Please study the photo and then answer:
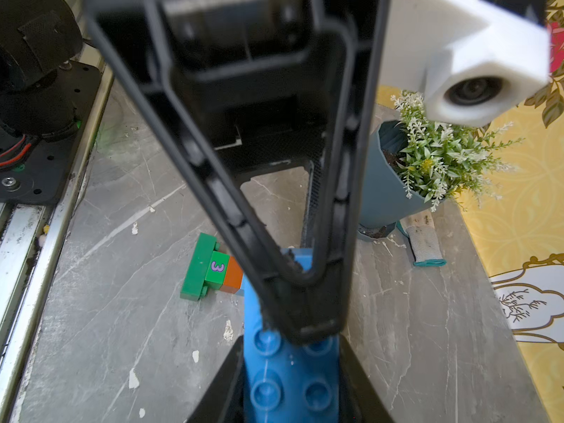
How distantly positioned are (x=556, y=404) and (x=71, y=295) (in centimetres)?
75.4

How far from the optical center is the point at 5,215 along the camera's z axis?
9.39 inches

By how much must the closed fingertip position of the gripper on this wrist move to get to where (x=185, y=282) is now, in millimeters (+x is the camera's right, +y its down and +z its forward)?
(-102, 18, 154)

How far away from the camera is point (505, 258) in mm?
487

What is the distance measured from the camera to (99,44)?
0.049 metres

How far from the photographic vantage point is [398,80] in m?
0.075

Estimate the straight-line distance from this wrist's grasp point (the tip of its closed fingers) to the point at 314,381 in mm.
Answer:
19

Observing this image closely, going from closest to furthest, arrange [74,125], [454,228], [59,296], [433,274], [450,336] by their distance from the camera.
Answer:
1. [59,296]
2. [74,125]
3. [450,336]
4. [433,274]
5. [454,228]

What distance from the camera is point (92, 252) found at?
0.254 m

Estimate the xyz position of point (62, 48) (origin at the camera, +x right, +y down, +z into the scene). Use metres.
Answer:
(-0.185, -0.129, 0.205)

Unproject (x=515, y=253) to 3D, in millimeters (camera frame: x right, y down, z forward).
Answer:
(477, 79, 475)

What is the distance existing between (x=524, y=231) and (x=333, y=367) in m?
0.607

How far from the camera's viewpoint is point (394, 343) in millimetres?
346

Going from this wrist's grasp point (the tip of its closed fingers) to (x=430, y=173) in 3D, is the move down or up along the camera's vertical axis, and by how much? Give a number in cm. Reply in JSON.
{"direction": "up", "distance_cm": 9.2}

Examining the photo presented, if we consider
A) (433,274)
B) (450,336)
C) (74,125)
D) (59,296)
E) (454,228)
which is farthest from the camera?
(454,228)

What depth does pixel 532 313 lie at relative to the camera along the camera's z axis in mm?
441

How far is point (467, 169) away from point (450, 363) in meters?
0.293

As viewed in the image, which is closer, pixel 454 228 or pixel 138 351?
pixel 138 351

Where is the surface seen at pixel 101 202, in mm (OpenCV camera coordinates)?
(-208, -10, 278)

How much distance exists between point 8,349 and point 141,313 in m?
0.094

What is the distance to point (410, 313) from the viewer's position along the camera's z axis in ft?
1.249

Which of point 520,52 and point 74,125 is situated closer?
point 520,52

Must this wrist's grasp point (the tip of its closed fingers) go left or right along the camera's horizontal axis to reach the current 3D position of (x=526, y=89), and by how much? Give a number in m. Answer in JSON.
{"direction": "right", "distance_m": 0.061}

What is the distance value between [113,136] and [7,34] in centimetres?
14.1

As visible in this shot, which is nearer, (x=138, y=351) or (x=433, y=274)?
(x=138, y=351)

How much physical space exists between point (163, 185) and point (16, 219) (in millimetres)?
136

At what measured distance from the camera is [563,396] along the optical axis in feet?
1.321
